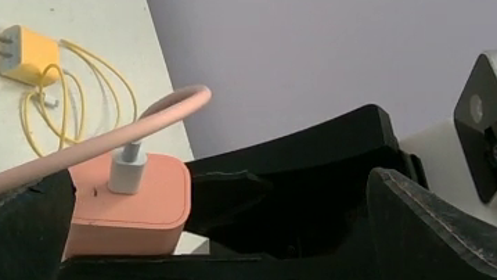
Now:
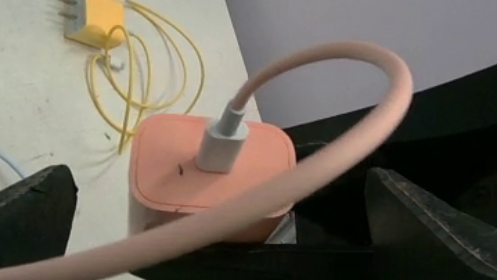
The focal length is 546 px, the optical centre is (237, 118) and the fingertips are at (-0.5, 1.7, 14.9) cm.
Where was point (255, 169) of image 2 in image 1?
[157, 191]
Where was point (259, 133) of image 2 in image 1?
[159, 161]
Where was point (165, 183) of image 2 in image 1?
[81, 202]
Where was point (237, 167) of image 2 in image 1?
[141, 189]
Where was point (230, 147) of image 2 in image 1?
[134, 172]
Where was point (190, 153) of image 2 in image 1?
[102, 177]
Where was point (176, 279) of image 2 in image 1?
out of view
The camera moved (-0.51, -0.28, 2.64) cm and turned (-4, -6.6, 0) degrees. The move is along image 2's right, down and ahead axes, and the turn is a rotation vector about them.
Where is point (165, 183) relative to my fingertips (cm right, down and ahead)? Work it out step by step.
Match in image 1: (81, 202)
Lens distortion: small
With the camera's turn undone = (81, 202) rotated by (4, 6.6, 0) degrees = (148, 162)
Shift in y = 162 - 183 = -21 px
Pixels from centre = 162 - 118 = 44 px
Depth = (focal length * move down - pixels from centre * move ahead) / shift = (546 * (-0.28) - 44 * 2.64) / (-21) = (-152.88 - 116.16) / (-21) = -269.04 / (-21) = 12.8 cm
Right of the camera = (x - centre x) * depth / focal length = (165 - 237) * 12.8 / 546 = -1.7 cm
Down from the camera = (y - centre y) * depth / focal length = (183 - 118) * 12.8 / 546 = 1.5 cm
From the fingertips = (right, down, depth) - fingertips = (-1.7, 1.5, 12.8) - (-0.5, 1.7, 14.9) = (-1.2, -0.2, -2.1) cm
Would the fingertips close on that exact spot? maybe
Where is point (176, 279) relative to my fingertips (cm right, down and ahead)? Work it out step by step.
Match in image 1: out of view, so can't triangulate
Depth ~ 15.6 cm
Right of the camera = (x - centre x) * depth / focal length = (176 - 237) * 15.6 / 546 = -1.7 cm
Down from the camera = (y - centre y) * depth / focal length = (279 - 118) * 15.6 / 546 = 4.6 cm
From the fingertips = (right, down, depth) - fingertips = (-1.7, 4.6, 15.6) - (-0.5, 1.7, 14.9) = (-1.2, 2.9, 0.7) cm
Would the fingertips close on that exact spot? no
